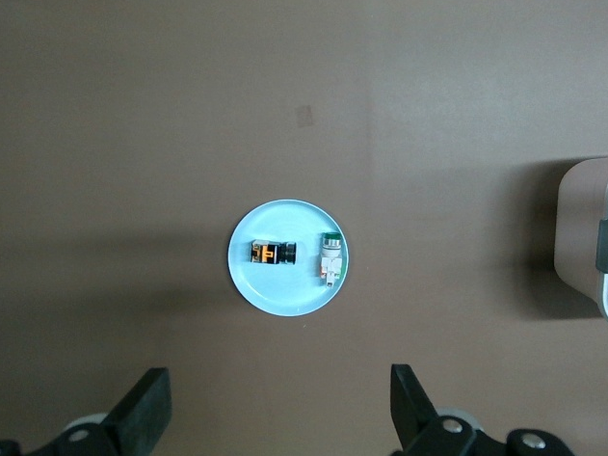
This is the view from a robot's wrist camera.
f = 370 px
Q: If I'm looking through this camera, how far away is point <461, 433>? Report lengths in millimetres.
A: About 99 millimetres
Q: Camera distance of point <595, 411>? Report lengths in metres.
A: About 0.625 metres
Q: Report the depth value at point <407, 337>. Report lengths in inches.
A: About 24.1 inches
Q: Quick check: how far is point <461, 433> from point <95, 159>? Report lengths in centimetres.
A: About 62.0 centimetres
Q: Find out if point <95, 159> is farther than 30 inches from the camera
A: No
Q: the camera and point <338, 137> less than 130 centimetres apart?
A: Yes
